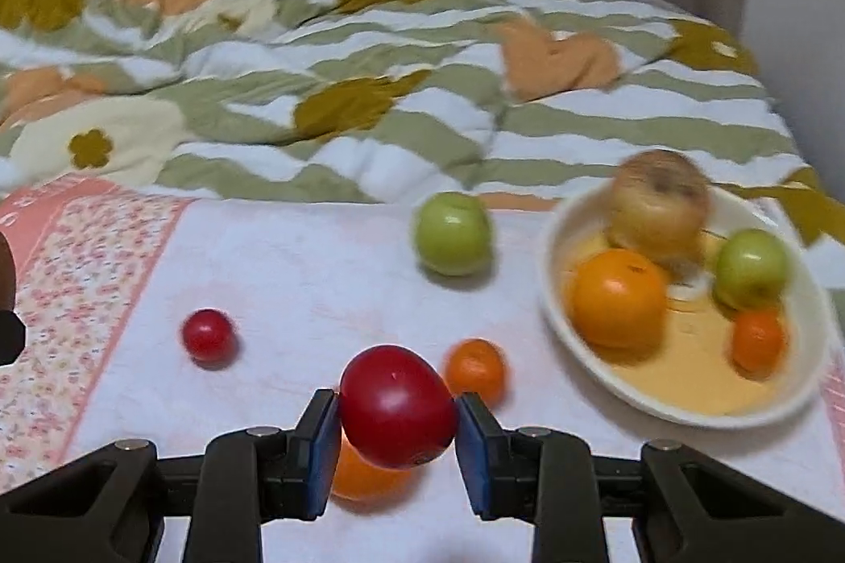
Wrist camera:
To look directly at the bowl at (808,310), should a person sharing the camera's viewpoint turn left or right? Right
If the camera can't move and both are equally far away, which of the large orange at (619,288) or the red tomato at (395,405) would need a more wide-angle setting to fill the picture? The large orange
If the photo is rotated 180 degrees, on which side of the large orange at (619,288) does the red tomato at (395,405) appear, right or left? Right
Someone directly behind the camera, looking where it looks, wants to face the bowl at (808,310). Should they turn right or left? Right
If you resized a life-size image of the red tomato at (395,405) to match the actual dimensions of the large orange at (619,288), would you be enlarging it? Yes
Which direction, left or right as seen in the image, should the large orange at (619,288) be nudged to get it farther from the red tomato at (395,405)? Right
